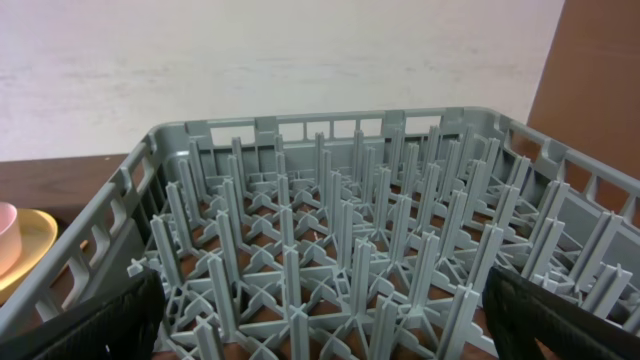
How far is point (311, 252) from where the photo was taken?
0.33 m

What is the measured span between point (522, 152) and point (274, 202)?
0.33 metres

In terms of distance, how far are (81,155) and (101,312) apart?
2.055 feet

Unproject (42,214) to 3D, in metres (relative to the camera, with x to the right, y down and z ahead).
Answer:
(-0.331, 0.043, 0.387)

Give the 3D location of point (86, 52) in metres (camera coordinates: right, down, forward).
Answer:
(-0.354, -0.194, 0.494)

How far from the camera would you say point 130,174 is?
330 mm

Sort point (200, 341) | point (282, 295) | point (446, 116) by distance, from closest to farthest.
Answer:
point (200, 341), point (282, 295), point (446, 116)

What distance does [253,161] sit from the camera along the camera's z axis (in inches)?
18.20

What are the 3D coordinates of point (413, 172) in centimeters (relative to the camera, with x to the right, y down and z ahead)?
(13.2, -0.8, 44.6)

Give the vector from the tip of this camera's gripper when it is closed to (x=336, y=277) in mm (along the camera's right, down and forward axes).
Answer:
(18, 57, 208)

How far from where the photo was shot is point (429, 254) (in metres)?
0.25

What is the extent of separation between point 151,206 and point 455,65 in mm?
538

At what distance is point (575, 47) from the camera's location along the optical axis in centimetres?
53.8

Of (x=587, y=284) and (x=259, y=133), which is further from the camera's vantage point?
(x=259, y=133)

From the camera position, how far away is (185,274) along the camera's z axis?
31.9cm

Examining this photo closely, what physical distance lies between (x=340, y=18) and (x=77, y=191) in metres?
0.48

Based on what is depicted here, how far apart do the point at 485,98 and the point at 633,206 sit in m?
0.39

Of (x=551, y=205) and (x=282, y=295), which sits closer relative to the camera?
(x=282, y=295)

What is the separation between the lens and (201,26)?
1.636ft

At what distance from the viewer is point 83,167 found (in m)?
0.54

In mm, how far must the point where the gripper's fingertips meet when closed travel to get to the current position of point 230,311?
181

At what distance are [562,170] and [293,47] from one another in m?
0.41

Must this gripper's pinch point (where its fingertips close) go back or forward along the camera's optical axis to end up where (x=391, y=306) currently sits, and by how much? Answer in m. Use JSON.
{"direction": "forward", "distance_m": 0.096}

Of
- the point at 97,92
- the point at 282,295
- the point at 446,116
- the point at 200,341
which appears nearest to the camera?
the point at 200,341

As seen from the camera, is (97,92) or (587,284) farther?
(97,92)

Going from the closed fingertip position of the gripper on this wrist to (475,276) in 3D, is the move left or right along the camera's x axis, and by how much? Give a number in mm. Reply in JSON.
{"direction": "right", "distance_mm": 138}

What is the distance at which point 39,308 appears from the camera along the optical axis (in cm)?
19.5
